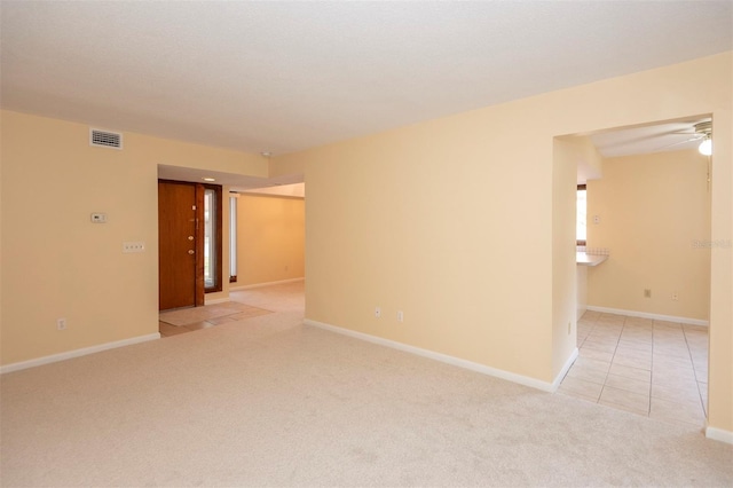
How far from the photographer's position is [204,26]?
198 cm

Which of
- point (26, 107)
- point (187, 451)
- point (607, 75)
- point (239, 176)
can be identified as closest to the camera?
point (187, 451)

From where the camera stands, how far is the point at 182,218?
6.22m

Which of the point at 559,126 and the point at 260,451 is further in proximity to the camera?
the point at 559,126

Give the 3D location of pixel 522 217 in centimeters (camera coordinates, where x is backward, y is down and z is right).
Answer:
(-313, -24, 139)

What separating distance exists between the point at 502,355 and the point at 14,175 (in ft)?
16.6

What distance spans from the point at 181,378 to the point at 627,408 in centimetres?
379

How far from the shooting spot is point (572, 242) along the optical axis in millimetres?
3609

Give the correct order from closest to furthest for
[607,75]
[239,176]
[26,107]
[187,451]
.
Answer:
[187,451] → [607,75] → [26,107] → [239,176]

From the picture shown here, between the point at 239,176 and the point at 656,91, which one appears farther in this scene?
the point at 239,176

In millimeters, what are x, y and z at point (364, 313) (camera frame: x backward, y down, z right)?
(-4445, 876, -22)

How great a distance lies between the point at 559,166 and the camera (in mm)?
3131

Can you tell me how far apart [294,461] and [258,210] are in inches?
278

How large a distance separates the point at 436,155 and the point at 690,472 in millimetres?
2998

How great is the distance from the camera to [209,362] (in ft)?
12.0

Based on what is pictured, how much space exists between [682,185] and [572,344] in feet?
10.9

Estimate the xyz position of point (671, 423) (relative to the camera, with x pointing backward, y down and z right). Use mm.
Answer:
(-2527, 1288, 2193)

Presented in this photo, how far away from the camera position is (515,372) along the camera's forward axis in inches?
126

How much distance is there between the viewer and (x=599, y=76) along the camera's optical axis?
2.61 m

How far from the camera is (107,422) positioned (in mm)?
2525

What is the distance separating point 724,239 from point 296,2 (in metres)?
2.97

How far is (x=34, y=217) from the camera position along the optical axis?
361 centimetres

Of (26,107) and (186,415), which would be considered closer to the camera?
(186,415)
